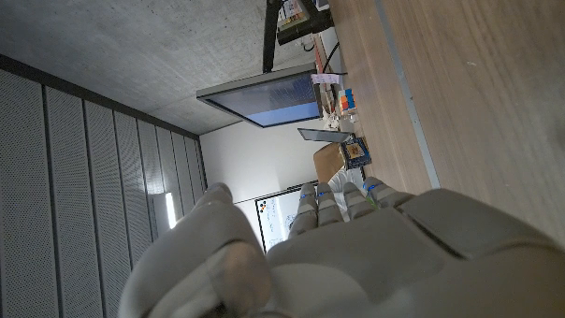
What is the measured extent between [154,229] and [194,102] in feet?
3.494

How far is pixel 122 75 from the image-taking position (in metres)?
1.420

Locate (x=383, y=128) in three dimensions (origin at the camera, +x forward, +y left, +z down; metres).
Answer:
(0.374, -0.181, -0.049)

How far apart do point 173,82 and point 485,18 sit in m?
1.822

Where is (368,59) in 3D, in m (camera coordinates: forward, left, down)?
(0.371, -0.150, -0.159)

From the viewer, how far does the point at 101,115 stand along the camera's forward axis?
4.911 ft

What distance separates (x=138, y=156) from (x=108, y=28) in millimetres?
896

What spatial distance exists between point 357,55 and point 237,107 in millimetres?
490

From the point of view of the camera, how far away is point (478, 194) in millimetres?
170

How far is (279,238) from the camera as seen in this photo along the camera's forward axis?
2101mm

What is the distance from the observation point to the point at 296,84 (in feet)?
2.140

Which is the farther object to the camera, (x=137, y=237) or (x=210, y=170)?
(x=210, y=170)

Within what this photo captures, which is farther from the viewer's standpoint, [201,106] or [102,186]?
[201,106]

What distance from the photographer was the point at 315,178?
230.0cm

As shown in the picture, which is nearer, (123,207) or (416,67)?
(416,67)

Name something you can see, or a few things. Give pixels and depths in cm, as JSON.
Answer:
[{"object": "grey slatted wall", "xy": [77, 180], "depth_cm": 123.6}, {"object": "monitor", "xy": [263, 98], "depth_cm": 74.2}]

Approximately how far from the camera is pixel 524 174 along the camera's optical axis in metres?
0.129

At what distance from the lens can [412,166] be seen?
0.935 ft
